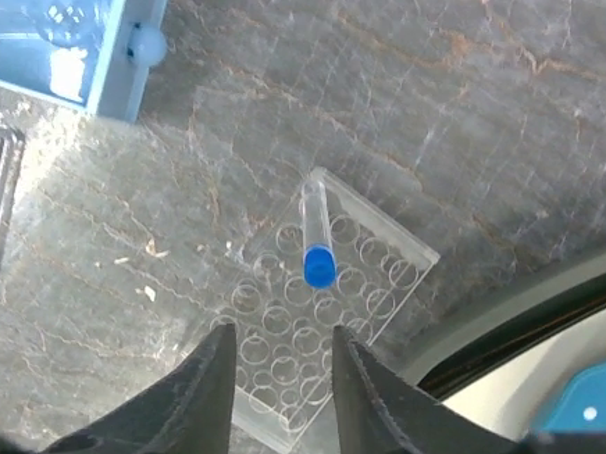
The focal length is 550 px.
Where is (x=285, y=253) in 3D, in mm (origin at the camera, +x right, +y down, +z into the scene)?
(-10, 15, 301)

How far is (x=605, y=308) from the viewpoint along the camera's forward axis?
11.46 inches

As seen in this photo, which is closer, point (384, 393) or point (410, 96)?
point (384, 393)

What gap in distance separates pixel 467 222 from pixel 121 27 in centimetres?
20.4

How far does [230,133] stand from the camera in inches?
11.49

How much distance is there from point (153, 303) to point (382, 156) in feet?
0.492

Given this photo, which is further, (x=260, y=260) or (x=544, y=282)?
(x=260, y=260)

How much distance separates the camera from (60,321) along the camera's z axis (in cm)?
29.4

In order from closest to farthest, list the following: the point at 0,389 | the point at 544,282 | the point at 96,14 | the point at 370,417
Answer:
the point at 370,417
the point at 544,282
the point at 96,14
the point at 0,389

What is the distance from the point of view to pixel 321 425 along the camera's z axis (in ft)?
1.034

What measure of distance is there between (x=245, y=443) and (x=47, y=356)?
0.404 ft

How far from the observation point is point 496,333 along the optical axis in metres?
0.293

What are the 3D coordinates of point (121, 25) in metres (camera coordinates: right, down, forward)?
(-0.071, -0.078, 0.215)

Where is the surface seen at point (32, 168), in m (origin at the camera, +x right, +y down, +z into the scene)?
(-0.142, -0.031, 0.283)

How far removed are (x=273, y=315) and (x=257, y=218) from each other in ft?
0.179

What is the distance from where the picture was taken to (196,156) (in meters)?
0.291

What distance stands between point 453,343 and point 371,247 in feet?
0.240

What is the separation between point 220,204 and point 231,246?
24mm

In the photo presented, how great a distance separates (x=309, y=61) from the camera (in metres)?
0.292

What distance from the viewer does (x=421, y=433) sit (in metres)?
0.074

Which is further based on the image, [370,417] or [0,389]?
[0,389]

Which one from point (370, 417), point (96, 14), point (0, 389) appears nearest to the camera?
point (370, 417)

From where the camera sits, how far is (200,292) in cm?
30.0
